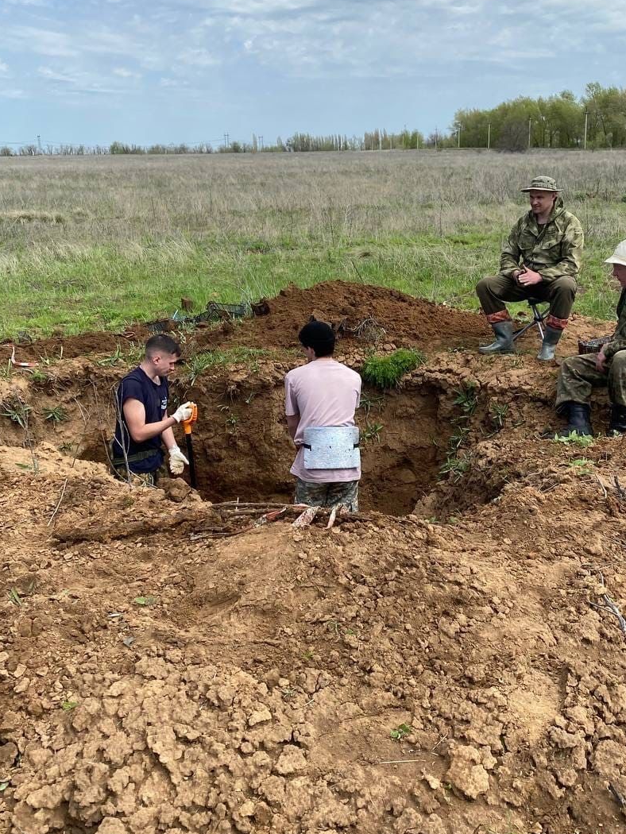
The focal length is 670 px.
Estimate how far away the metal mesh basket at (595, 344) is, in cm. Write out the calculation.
Edges: (577, 345), (609, 341)
Real size ≈ 25.5 cm
Apparent size = √((609 - 577)² + (345 - 341)²) = 32 px
Depth = focal length · real size / apparent size = 670 · 25.5 / 32 = 533.9 cm
